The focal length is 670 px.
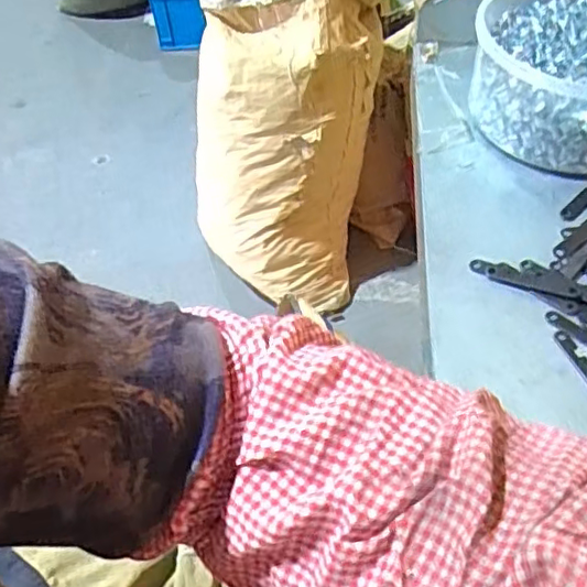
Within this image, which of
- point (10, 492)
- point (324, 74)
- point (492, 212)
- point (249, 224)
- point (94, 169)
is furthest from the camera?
point (94, 169)

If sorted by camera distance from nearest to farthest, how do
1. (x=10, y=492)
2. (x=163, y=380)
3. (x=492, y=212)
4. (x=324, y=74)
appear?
(x=10, y=492), (x=163, y=380), (x=492, y=212), (x=324, y=74)

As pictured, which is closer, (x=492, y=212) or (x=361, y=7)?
(x=492, y=212)

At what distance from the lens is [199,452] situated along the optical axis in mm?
254

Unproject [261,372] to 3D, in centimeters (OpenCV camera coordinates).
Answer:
(-1.3, 3.2, 27.1)

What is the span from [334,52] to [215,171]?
0.30 metres

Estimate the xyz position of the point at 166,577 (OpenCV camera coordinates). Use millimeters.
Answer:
(-94, 211, 491)

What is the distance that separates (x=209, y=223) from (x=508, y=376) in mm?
1061

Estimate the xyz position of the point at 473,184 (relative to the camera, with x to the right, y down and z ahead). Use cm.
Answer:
(12.0, -7.2, 45.5)

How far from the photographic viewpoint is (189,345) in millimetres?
267

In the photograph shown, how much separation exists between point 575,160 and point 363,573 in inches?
12.46

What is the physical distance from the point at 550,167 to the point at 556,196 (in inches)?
0.98

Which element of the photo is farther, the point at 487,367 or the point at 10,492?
the point at 487,367

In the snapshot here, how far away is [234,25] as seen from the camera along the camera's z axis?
115.8 centimetres

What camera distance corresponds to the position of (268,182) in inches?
49.38

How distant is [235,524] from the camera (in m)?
0.26

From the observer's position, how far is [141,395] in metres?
0.24

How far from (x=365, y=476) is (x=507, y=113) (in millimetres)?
299

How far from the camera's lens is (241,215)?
4.295ft

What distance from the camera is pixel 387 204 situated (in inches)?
62.03

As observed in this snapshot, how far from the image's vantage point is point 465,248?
1.348 feet

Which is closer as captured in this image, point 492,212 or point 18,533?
point 18,533

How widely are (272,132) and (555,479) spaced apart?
1.01 meters
